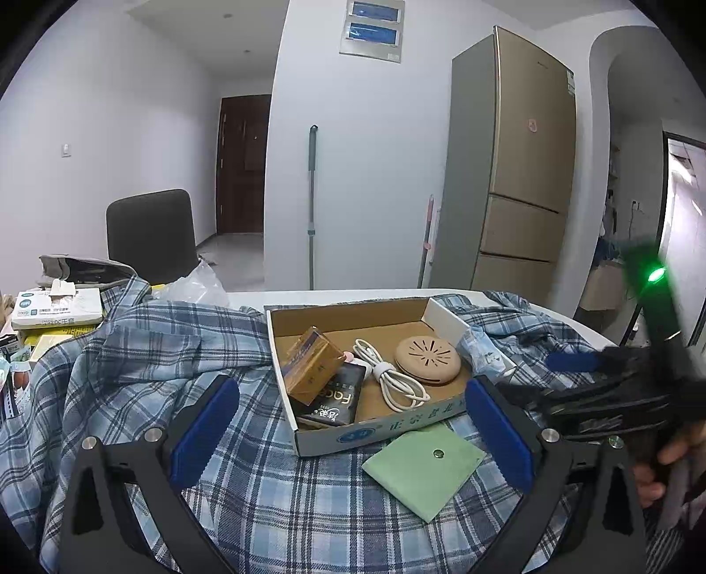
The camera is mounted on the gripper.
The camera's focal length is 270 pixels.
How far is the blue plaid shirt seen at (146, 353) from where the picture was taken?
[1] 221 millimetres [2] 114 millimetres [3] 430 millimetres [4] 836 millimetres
1

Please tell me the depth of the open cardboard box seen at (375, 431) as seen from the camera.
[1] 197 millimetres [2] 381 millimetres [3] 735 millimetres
1

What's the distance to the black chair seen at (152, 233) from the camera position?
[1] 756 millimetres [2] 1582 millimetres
1

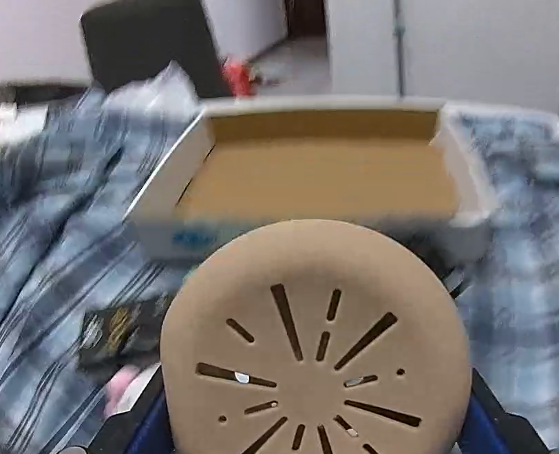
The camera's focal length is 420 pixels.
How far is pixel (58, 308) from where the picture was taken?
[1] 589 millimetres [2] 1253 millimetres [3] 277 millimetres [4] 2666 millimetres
3

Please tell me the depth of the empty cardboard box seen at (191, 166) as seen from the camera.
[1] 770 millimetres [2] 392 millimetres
2

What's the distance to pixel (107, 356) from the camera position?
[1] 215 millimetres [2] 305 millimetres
1

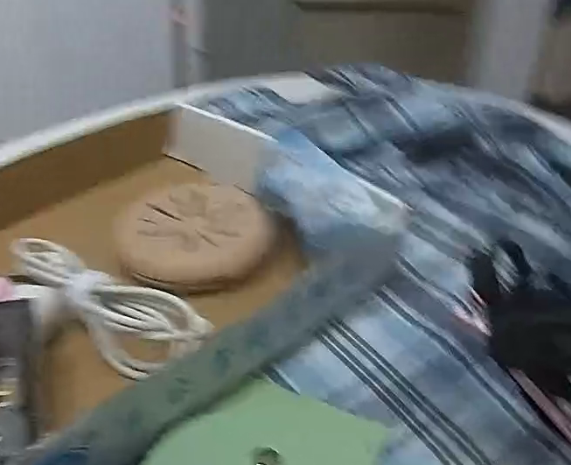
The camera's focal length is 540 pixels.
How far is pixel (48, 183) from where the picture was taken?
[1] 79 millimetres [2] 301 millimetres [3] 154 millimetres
2

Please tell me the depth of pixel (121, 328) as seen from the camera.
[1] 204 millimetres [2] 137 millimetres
1

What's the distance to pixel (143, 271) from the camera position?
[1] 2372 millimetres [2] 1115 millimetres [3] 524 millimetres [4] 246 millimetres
4

